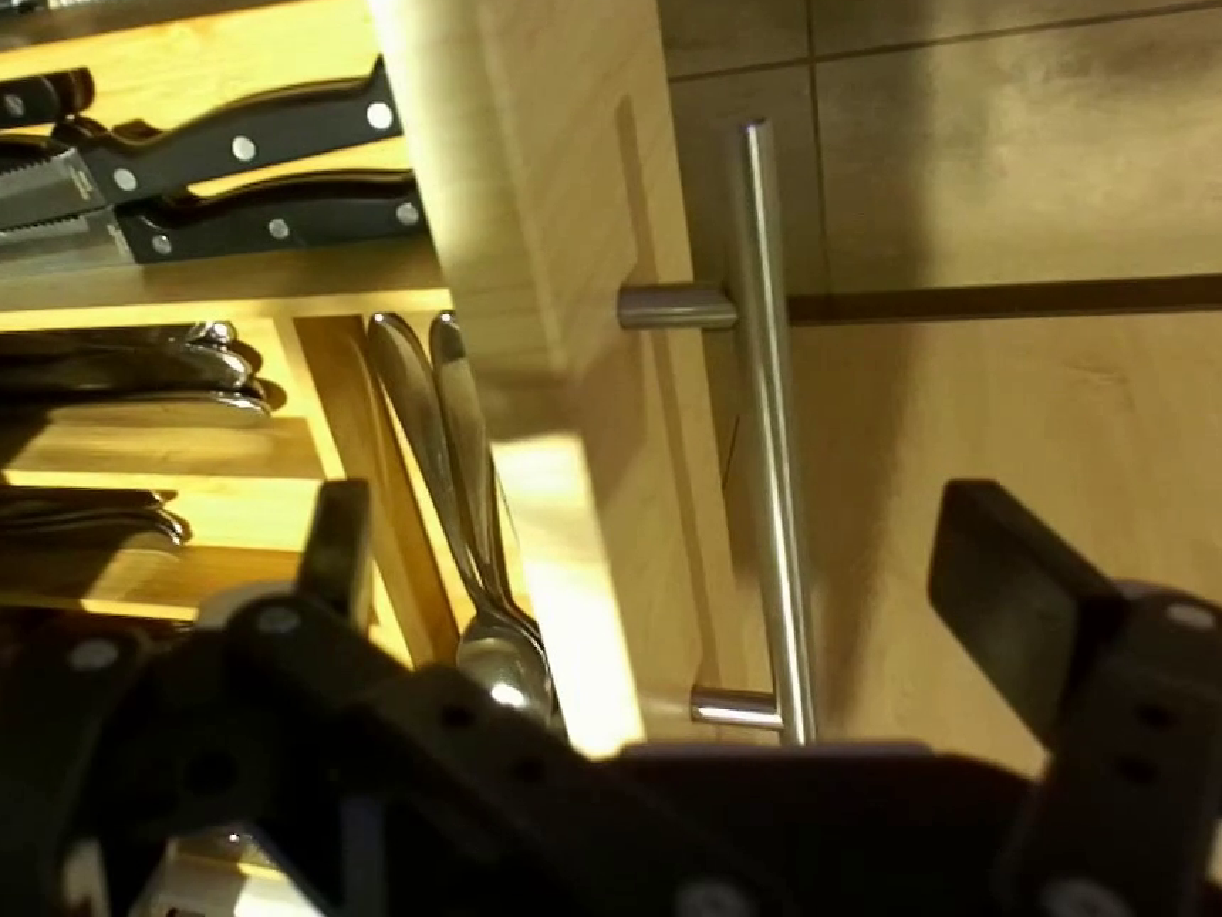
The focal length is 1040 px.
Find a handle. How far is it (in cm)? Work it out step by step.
Pixel: (280, 125)
Opposite edges: (232, 104), (249, 170)
Span in the image = √((249 − 232)² + (170 − 104)²) = 68 px
Actual span ≈ 1.7 cm
Depth = focal length × actual span / span in the image = 1040 × 1.7 / 68 = 26.0 cm
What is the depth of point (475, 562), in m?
0.347
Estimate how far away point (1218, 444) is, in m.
0.697
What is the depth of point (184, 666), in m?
0.114
